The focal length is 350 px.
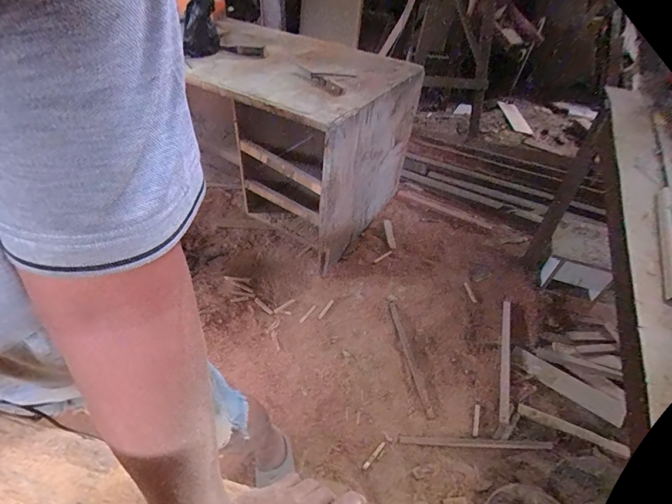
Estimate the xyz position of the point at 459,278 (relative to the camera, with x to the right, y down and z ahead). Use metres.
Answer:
(0.589, 0.127, 1.672)

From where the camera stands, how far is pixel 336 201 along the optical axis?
138.9cm

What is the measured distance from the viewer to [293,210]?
153.7cm

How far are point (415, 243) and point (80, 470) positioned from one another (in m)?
1.595

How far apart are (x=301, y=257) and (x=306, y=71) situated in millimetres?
818

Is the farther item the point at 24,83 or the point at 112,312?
the point at 112,312

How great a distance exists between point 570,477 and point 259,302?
123.2 cm

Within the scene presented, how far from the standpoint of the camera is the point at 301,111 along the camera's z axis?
1146 mm

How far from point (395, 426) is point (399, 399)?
9.9cm

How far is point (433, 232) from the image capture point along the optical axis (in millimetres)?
1891

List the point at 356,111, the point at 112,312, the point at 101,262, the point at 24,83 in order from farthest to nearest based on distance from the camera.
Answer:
the point at 356,111, the point at 112,312, the point at 101,262, the point at 24,83

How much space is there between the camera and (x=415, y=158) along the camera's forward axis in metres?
2.398

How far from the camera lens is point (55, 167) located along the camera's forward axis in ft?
0.519

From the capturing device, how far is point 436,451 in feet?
3.705

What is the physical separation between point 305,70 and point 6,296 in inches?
56.47

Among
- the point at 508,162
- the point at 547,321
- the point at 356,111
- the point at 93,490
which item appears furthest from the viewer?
the point at 508,162

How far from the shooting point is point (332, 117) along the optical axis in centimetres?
117.0

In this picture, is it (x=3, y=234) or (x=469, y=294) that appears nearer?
(x=3, y=234)

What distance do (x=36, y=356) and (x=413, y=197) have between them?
77.88 inches

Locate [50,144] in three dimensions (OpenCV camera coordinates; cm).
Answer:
(-12.5, -4.7, 15.4)

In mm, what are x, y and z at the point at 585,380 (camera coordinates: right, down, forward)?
(933, 480, 1313)

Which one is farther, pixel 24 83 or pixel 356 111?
pixel 356 111

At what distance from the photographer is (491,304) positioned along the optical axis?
1575 mm
